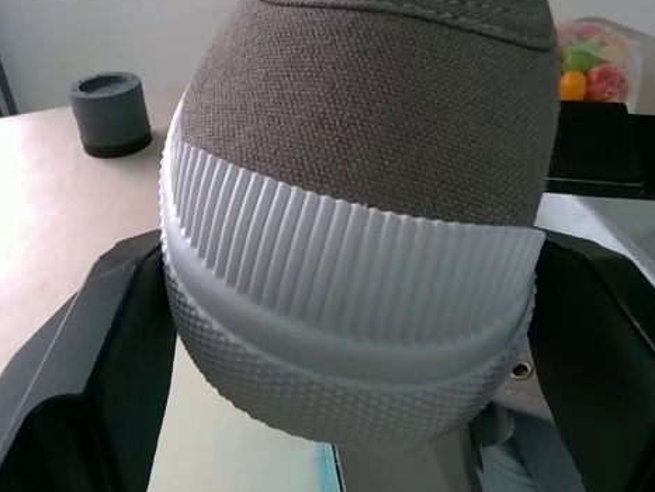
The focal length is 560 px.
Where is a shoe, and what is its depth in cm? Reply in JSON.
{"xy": [363, 131], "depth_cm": 6.8}
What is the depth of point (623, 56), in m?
0.515
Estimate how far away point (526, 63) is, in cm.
7.6
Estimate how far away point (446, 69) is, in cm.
6.9
